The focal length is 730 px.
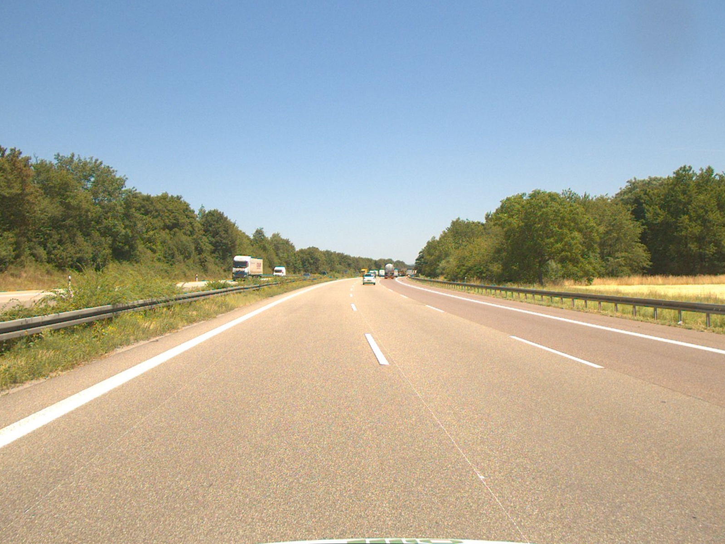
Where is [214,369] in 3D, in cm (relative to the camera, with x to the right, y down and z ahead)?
(-237, 149, 1174)

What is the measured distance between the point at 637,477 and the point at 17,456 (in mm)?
5044

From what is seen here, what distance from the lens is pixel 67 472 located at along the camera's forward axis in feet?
18.5

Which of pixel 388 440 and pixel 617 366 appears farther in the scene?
pixel 617 366

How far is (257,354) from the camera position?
14.0 m

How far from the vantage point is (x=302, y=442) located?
6.75m

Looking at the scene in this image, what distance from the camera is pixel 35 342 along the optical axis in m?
13.4

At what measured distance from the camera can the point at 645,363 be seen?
13.5 metres

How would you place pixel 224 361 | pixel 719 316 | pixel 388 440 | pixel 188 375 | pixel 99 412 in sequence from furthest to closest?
1. pixel 719 316
2. pixel 224 361
3. pixel 188 375
4. pixel 99 412
5. pixel 388 440

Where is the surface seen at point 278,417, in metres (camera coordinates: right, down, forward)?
(-0.90, 1.50, 7.92)

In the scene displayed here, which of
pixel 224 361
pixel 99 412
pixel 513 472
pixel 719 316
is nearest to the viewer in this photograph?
pixel 513 472

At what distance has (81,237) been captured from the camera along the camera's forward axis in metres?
79.4

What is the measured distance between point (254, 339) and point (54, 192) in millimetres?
62899

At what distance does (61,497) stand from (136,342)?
11404 millimetres

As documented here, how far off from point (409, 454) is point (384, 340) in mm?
11046

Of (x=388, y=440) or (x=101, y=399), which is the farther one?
(x=101, y=399)

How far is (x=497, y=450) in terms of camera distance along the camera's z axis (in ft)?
21.4

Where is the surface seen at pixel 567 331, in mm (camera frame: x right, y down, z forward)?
(5875, 1632, 20995)

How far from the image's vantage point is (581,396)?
9695mm

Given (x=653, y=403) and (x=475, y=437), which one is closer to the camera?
(x=475, y=437)

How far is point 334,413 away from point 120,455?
8.59 ft

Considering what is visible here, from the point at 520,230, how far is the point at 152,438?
239 feet

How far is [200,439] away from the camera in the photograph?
679 cm
